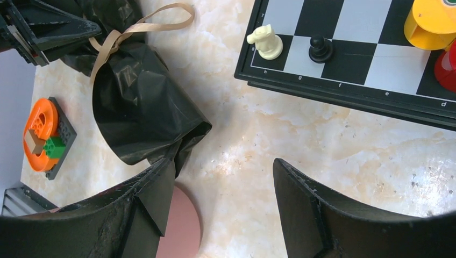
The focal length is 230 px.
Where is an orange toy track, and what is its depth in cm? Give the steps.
Pixel: (43, 118)
Edges: (39, 99), (40, 171)
Size in the image = √((40 - 39)² + (171 - 99)²) = 72 px
Physical size ≈ 15.1 cm
Distance from the camera = focal length · physical size / size in the image = 230 · 15.1 / 72 = 48.2 cm
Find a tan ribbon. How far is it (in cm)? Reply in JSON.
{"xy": [116, 37], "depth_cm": 29.8}
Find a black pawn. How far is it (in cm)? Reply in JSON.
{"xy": [322, 49], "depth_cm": 19.7}
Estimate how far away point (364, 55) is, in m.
0.192
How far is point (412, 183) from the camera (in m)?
0.203
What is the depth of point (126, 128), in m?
0.280
